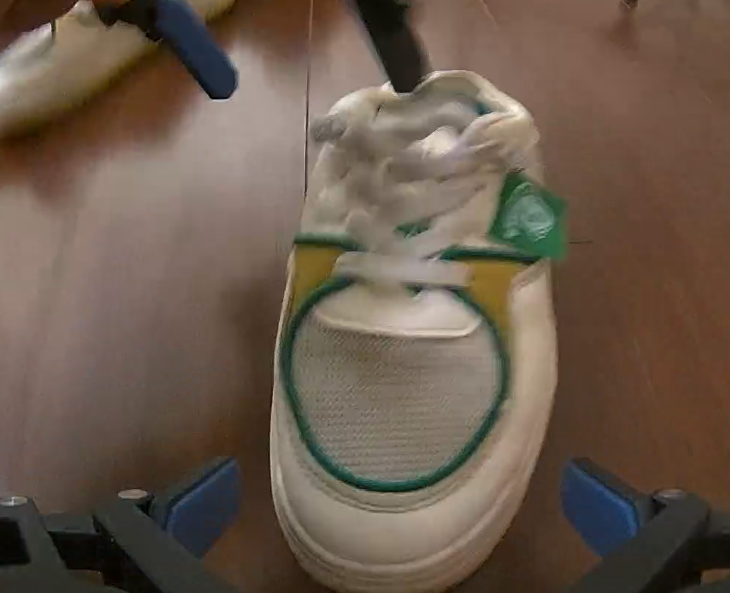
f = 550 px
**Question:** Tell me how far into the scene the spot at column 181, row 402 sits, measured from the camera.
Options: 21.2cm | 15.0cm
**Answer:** 21.2cm

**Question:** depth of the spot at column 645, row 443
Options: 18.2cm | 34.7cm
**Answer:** 18.2cm

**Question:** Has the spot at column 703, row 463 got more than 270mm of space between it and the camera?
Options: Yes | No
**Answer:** No

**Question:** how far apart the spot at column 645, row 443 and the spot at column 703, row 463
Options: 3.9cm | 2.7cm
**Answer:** 2.7cm

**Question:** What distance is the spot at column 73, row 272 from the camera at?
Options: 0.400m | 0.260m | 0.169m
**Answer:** 0.260m

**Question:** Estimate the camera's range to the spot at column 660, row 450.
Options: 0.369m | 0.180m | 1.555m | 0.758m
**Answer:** 0.180m

